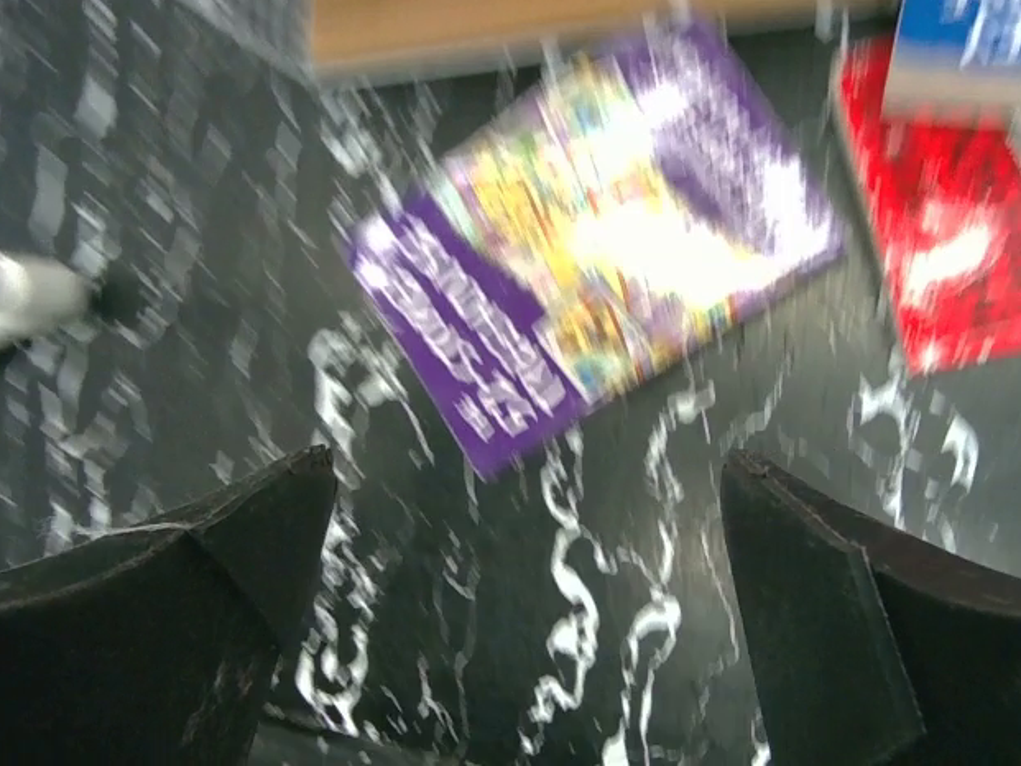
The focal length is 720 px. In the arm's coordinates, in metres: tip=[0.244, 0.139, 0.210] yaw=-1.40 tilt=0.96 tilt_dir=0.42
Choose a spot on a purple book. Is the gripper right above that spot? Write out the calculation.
Purple book: at (622, 219)
Where the gripper would land: (678, 431)
Error right in the picture ≈ -0.019 m
Error up in the picture ≈ 0.096 m
Picture right, in the arm's axes = (cos(yaw), sin(yaw)) = (cos(-1.40), sin(-1.40)) = (0.170, -0.985)
Picture up, in the arm's axes = (-sin(yaw), cos(yaw)) = (0.985, 0.170)
Move = error right · picture right + error up · picture up = -0.019 · (0.170, -0.985) + 0.096 · (0.985, 0.170) = (0.091, 0.035) m
New position = tip + move = (0.244, 0.139) + (0.091, 0.035) = (0.335, 0.174) m
Length of the move = √(0.091² + 0.035²) = 0.097 m
Lined up (within 0.02 m)? 0.097 ≥ 0.02, so no
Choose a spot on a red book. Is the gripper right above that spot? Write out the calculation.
Red book: at (990, 298)
Where the gripper would land: (678, 431)
Error right in the picture ≈ 0.127 m
Error up in the picture ≈ 0.053 m
Picture right, in the arm's axes = (cos(yaw), sin(yaw)) = (cos(-1.40), sin(-1.40)) = (0.170, -0.985)
Picture up, in the arm's axes = (-sin(yaw), cos(yaw)) = (0.985, 0.170)
Move = error right · picture right + error up · picture up = 0.127 · (0.170, -0.985) + 0.053 · (0.985, 0.170) = (0.074, -0.116) m
New position = tip + move = (0.244, 0.139) + (0.074, -0.116) = (0.318, 0.023) m
Length of the move = √(0.074² + (-0.116)²) = 0.138 m
Lined up (within 0.02 m)? 0.138 ≥ 0.02, so no
